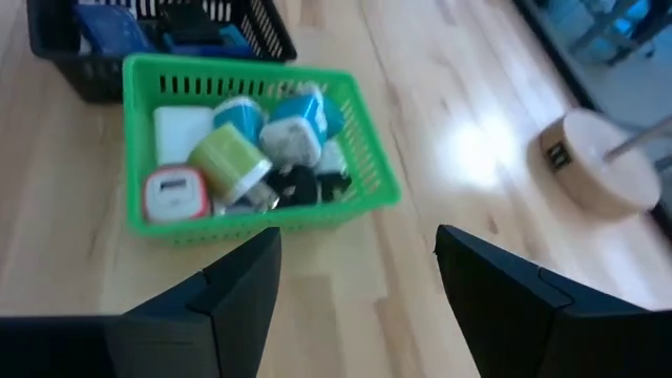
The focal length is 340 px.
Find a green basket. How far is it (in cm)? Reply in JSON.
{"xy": [166, 80], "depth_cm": 21.2}
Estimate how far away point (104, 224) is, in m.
0.20
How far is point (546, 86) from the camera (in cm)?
50.5
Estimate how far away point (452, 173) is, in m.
0.33
